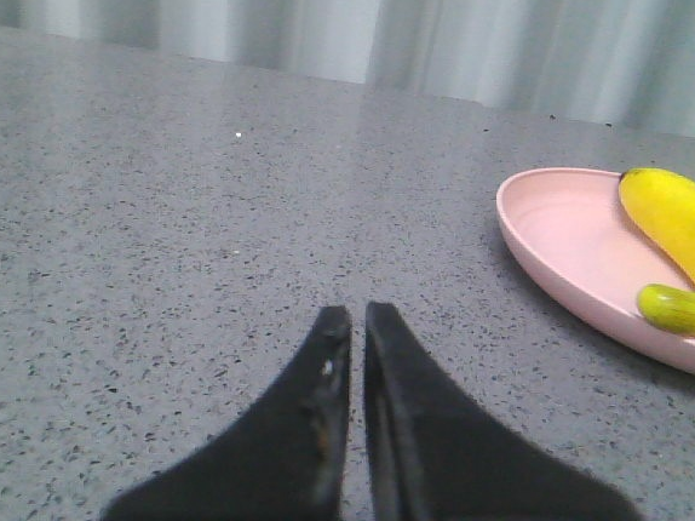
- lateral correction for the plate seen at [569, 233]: Right
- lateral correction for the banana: Right
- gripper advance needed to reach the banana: 20.2 cm
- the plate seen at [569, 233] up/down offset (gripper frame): Down 7.1 cm
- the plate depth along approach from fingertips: 23.5 cm
